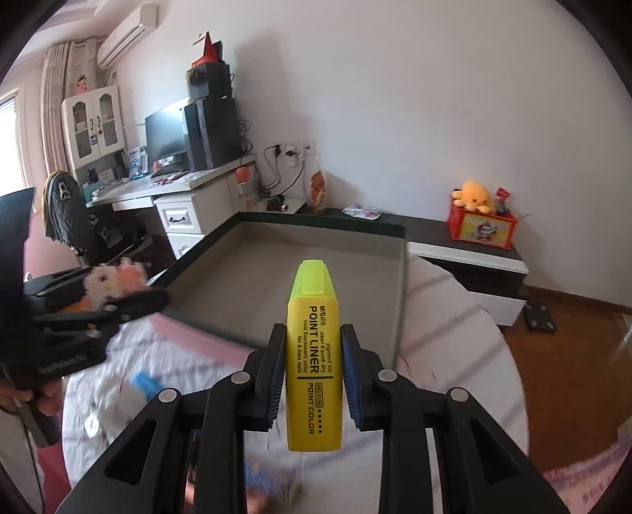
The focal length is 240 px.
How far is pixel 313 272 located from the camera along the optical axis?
0.438ft

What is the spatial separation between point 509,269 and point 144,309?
1.159 meters

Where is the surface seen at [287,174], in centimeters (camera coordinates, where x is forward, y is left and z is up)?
(129.6, 13.6, 54.0)

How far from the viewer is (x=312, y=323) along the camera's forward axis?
0.344 ft

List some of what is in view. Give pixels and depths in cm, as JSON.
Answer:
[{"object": "yellow highlighter", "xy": [313, 356], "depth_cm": 9.6}, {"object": "low dark shelf", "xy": [428, 232], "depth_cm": 105.4}, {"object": "white desk", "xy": [186, 198], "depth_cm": 93.2}, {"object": "striped white cloth", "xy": [446, 312], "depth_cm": 25.3}]

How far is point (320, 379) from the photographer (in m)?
0.090

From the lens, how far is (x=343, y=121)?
3.417ft

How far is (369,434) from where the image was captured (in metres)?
0.159

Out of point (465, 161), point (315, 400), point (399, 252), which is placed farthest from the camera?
point (465, 161)

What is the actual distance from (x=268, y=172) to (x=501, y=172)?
50.98 inches

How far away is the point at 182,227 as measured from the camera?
105.0 cm

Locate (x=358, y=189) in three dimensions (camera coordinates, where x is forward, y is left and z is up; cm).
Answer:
(123.4, -24.8, 42.8)

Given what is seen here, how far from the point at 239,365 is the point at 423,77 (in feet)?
4.195

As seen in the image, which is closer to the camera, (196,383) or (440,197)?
(196,383)

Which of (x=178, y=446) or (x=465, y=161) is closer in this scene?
(x=178, y=446)

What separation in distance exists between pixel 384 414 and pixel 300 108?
1336mm

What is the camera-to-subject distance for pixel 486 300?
0.887 meters

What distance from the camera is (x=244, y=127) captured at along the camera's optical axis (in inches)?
47.60
